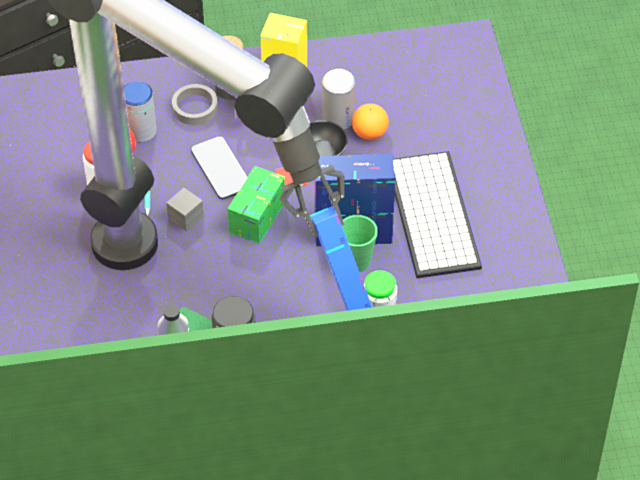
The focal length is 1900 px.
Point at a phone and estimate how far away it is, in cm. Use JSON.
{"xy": [220, 167], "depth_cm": 386.3}
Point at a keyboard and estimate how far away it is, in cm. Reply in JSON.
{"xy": [434, 216], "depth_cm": 377.5}
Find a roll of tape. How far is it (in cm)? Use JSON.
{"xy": [194, 117], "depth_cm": 392.6}
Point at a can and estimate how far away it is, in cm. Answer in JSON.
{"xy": [339, 97], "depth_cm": 385.0}
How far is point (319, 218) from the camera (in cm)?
335.7
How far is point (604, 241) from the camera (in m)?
4.866
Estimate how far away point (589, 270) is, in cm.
480.9
